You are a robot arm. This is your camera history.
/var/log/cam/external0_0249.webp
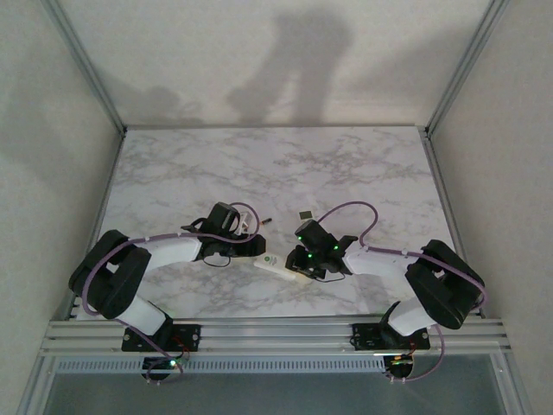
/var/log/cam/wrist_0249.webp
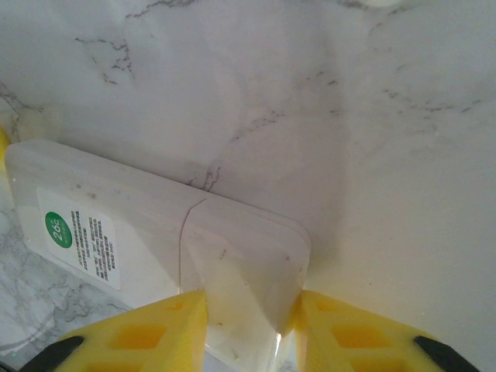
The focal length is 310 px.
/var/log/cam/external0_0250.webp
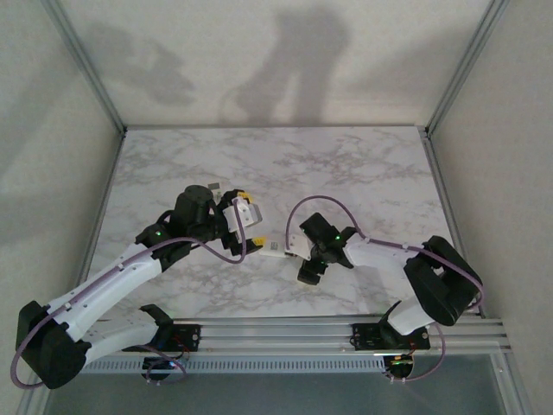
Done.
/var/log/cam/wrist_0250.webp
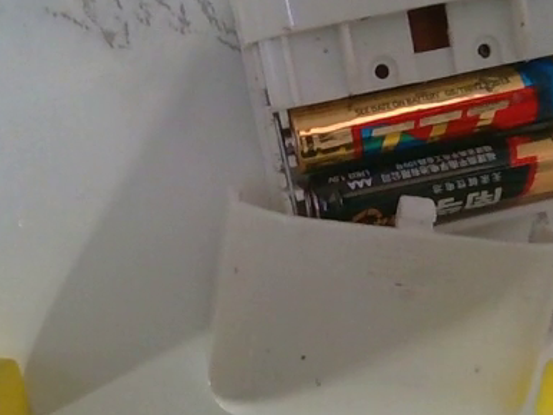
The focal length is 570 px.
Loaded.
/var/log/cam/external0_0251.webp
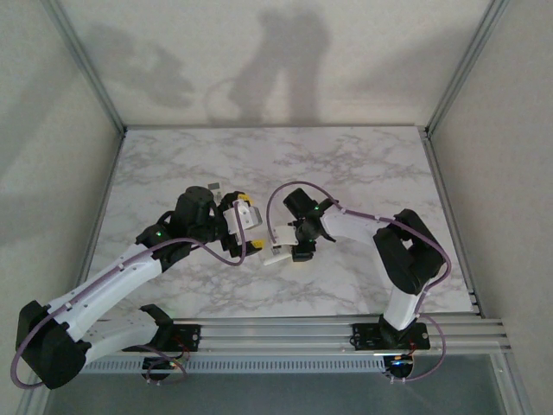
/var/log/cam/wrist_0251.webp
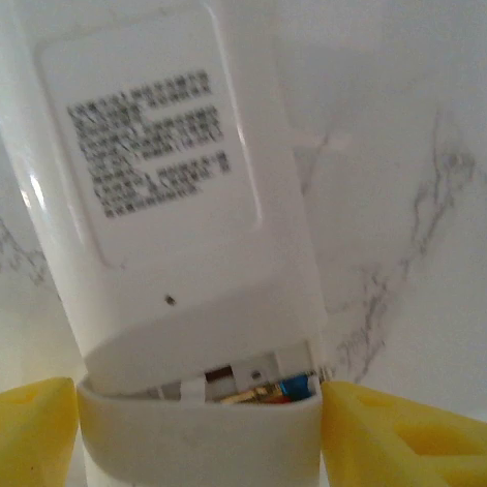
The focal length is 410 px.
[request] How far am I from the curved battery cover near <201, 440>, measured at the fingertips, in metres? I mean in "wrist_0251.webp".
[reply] 0.011 meters
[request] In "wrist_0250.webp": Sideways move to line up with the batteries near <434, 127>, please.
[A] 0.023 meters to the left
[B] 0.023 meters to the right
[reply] [B] 0.023 meters to the right
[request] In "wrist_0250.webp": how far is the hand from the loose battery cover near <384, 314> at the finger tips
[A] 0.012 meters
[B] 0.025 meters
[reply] [B] 0.025 meters
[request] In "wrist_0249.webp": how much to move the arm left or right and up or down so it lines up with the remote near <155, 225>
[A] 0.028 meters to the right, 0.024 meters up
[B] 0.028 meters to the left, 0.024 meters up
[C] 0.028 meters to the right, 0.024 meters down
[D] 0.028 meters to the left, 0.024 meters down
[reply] [B] 0.028 meters to the left, 0.024 meters up
